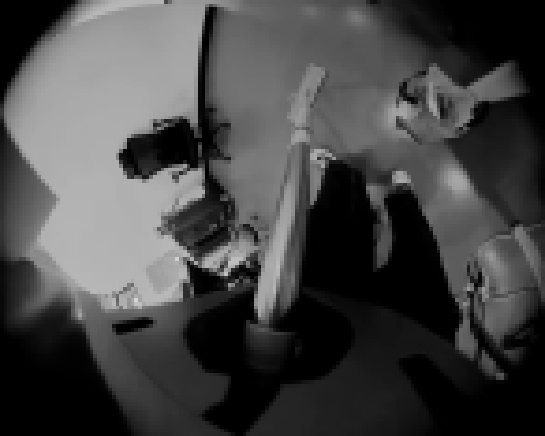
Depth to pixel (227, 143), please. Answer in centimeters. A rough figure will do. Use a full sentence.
The distance between the camera and pixel (227, 143) comes out to 126 cm.

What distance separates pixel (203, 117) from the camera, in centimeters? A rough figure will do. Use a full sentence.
The distance between the camera and pixel (203, 117) comes out to 125 cm.

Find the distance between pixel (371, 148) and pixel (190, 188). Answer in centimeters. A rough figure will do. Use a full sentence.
Between pixel (371, 148) and pixel (190, 188), the distance is 227 cm.

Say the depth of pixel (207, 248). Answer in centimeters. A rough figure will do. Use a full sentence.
The camera sees pixel (207, 248) at a depth of 229 cm.

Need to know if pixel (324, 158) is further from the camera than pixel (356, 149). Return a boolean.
true

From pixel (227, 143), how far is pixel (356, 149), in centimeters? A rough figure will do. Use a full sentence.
The segment joining pixel (227, 143) and pixel (356, 149) has a length of 126 cm.

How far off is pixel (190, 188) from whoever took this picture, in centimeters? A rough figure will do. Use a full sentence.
As far as I can tell, pixel (190, 188) is 185 cm from the camera.

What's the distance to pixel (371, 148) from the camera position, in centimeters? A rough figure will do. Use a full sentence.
The depth at pixel (371, 148) is 50 cm.

